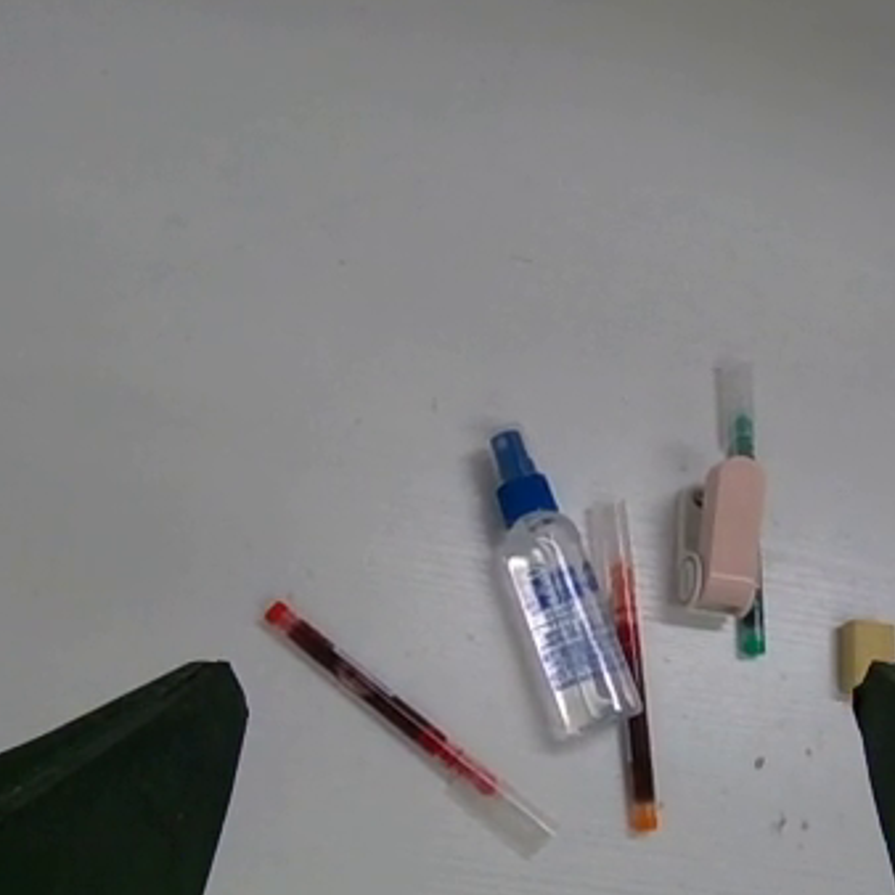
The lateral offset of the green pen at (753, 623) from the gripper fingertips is eight centimetres to the right.
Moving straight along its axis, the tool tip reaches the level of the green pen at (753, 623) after nineteen centimetres.
